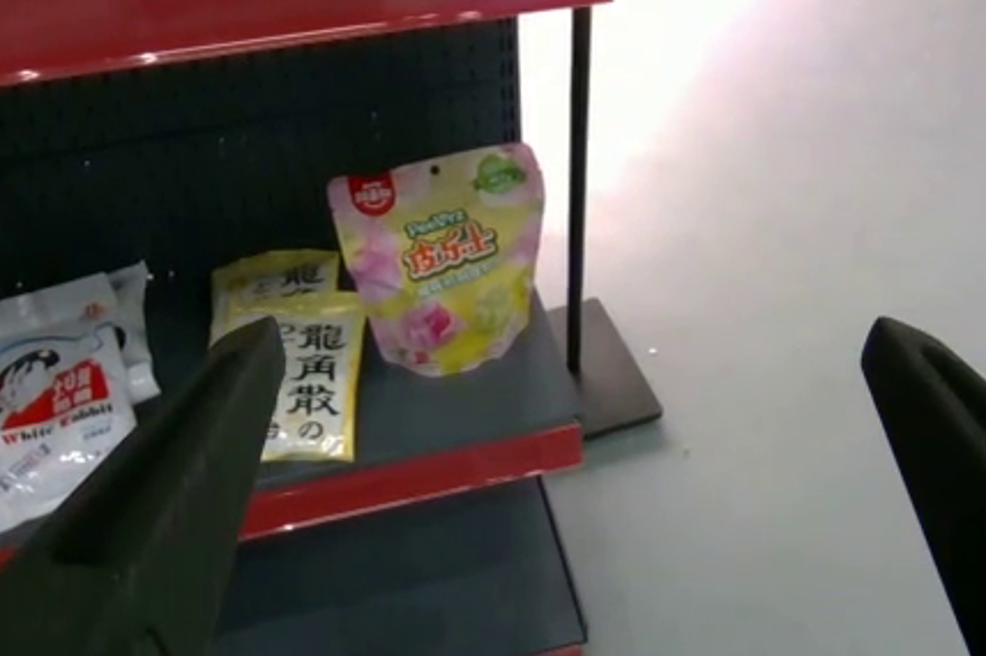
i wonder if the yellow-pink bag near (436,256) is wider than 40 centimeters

no

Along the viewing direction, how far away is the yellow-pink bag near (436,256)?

63.2 centimeters

